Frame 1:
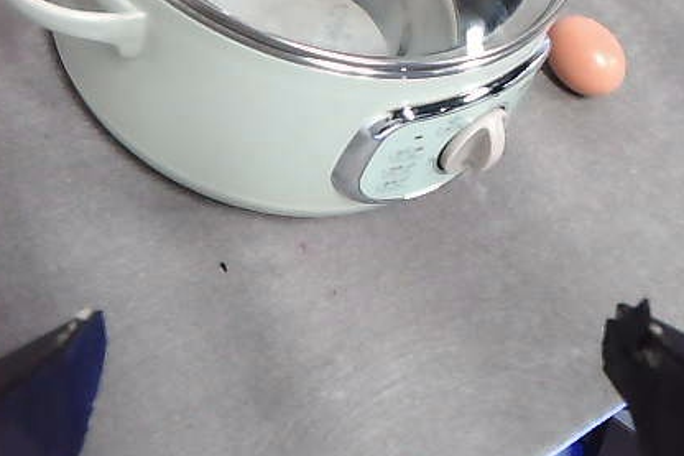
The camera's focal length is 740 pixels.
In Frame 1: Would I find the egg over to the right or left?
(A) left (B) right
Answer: B
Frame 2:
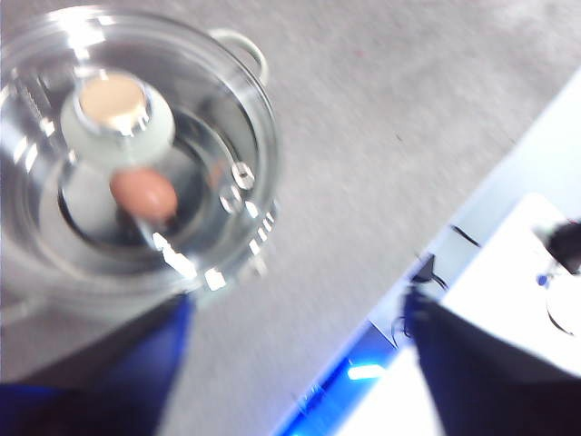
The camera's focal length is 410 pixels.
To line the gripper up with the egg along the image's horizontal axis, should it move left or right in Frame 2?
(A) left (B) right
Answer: A
